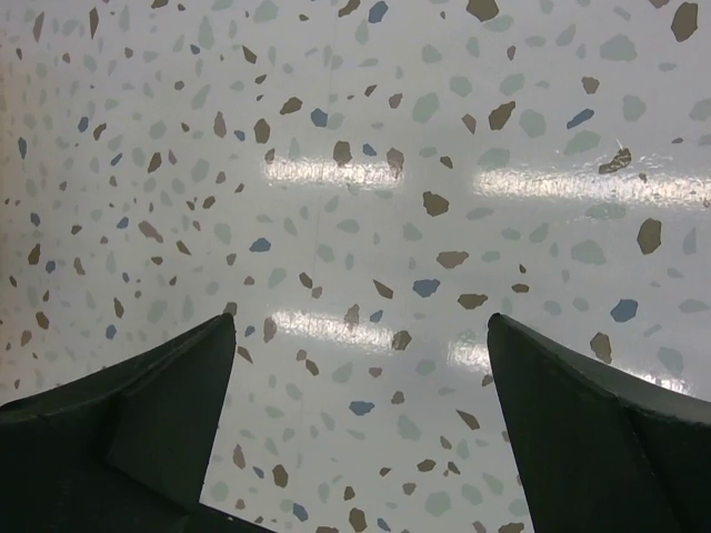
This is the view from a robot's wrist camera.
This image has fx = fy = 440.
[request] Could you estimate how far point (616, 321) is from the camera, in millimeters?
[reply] ~260 millimeters
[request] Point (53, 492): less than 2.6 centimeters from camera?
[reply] No
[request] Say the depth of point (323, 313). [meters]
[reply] ~0.328 meters
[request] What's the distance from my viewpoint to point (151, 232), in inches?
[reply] ~15.1 inches
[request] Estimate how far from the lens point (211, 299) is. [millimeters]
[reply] ~364 millimeters
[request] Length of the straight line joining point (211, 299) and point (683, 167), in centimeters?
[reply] ~34.0 centimeters
